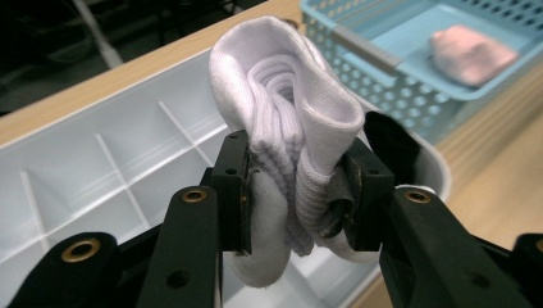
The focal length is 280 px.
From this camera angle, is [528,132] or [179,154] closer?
[179,154]

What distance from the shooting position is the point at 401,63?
0.240 m

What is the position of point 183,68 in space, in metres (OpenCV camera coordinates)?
(-0.085, -0.083, 0.269)

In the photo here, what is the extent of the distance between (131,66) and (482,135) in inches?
17.47

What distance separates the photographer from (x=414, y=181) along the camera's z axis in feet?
0.627

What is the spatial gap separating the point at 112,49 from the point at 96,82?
113.2cm

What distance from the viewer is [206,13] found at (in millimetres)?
1536

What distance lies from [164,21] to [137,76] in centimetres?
134.8

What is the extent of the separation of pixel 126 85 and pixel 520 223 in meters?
0.451

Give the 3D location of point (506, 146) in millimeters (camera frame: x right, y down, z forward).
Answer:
(242, -7, 284)

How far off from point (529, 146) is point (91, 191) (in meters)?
0.445

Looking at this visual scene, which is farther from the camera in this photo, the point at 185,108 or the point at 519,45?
the point at 519,45

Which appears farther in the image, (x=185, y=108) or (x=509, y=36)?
(x=509, y=36)

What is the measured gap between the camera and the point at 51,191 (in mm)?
250

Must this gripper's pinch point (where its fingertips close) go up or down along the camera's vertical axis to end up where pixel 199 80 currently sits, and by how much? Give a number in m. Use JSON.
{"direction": "up", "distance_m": 0.084}

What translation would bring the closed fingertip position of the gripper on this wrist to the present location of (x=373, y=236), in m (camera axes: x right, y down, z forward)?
(0.018, 0.015, -0.038)

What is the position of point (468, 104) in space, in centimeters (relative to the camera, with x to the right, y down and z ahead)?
(16.3, -4.1, 22.8)

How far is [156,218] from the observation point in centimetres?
25.2

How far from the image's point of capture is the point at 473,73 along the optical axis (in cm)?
32.1

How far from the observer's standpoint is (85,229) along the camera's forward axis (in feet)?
0.686

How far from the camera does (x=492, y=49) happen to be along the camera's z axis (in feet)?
1.002

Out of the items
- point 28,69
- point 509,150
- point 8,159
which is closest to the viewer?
point 8,159

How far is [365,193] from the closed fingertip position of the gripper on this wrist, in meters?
0.043

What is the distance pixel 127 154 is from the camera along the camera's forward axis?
280 mm

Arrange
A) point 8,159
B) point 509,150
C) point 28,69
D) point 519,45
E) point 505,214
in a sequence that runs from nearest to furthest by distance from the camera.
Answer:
point 8,159
point 505,214
point 509,150
point 519,45
point 28,69

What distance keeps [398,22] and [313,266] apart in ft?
1.250

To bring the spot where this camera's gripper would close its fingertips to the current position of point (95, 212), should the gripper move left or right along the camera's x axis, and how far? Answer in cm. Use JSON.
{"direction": "left", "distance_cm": 14.1}
